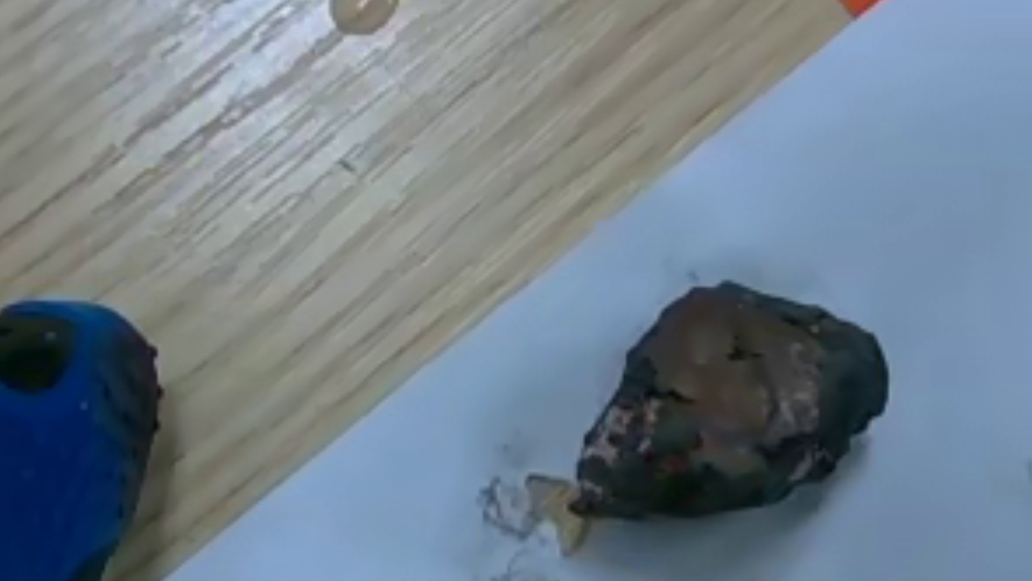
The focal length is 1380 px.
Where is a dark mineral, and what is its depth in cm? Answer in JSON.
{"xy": [743, 400], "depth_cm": 10.8}
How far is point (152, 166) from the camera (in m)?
0.13
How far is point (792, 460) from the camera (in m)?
0.11
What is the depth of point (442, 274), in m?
0.13
